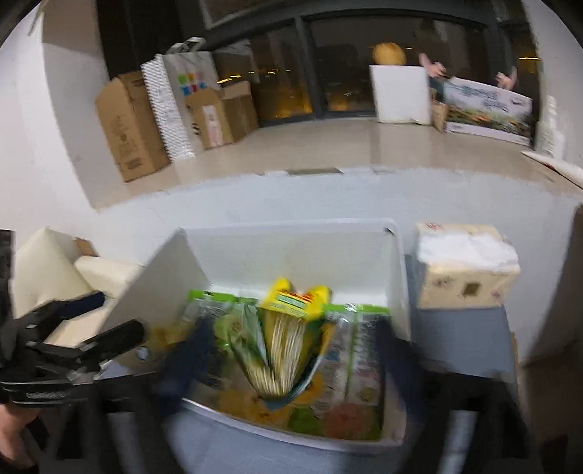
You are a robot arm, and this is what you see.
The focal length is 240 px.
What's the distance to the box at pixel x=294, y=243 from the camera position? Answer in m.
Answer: 0.275 metres
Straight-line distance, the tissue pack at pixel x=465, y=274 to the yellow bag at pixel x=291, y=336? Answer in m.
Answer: 0.205 metres
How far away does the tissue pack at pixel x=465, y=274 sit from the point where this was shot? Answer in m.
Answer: 0.211 metres
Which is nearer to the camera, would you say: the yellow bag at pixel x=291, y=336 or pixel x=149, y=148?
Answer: the yellow bag at pixel x=291, y=336
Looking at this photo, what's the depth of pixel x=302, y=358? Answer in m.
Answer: 0.210 metres
